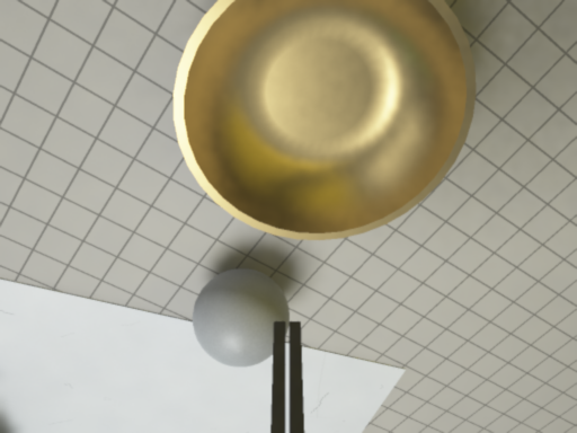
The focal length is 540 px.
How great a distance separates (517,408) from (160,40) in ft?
0.874

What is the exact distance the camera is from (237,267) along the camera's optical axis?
0.234 metres

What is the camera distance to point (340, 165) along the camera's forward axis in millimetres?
202

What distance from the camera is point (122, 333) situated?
0.249m

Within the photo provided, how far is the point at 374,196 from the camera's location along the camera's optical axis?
0.645 ft

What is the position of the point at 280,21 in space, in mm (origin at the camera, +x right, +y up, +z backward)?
(-3, 62, -173)

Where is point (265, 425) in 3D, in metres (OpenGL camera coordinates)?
(-0.013, -0.114, -0.293)

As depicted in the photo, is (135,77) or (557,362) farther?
(557,362)

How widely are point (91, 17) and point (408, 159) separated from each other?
11.6 cm

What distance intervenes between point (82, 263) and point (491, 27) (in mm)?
183

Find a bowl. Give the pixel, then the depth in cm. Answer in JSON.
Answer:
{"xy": [323, 109], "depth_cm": 19.2}

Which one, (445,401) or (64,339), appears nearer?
(64,339)

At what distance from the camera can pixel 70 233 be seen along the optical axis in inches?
8.62

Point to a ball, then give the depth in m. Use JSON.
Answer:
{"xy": [239, 317], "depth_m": 0.203}

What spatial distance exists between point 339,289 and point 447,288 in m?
0.050

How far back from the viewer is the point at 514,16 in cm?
18.2

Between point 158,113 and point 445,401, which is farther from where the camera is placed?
point 445,401

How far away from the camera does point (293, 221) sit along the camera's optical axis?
19.5 cm

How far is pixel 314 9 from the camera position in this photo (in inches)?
6.75
